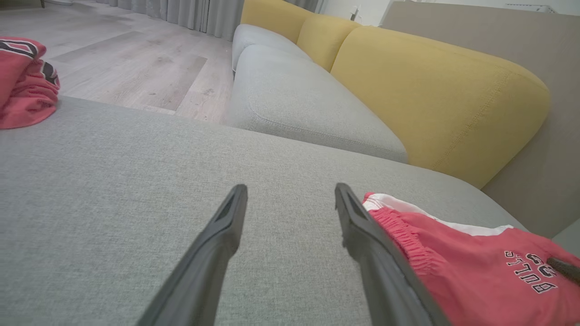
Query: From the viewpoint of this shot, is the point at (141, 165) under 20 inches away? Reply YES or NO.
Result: YES.
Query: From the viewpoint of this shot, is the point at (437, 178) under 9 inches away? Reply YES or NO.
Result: NO.
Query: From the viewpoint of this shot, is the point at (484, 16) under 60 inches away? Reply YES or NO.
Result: YES.
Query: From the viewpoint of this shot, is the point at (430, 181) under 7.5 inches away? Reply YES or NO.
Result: NO.
